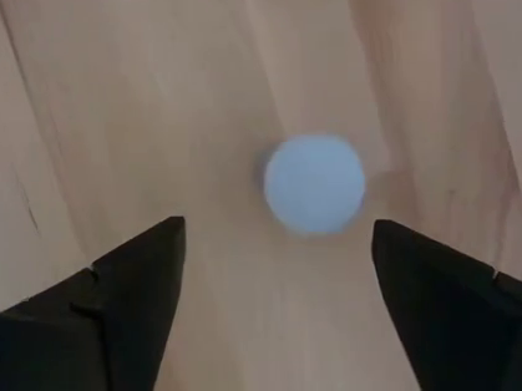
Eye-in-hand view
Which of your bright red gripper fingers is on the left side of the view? Neither finger is red; the one on the left is black, and so is the other.
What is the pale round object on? A light wooden surface.
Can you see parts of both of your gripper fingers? Yes, both are visible.
